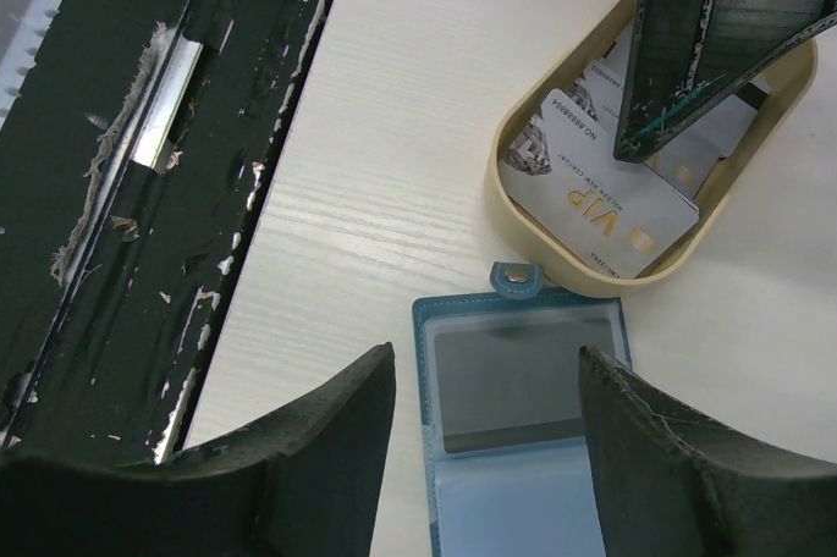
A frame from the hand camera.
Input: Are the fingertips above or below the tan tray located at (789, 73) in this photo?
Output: Below.
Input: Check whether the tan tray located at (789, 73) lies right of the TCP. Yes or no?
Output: Yes.
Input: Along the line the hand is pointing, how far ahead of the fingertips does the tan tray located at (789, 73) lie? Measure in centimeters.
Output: 18.4 cm.
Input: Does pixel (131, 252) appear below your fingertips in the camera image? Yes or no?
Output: No.
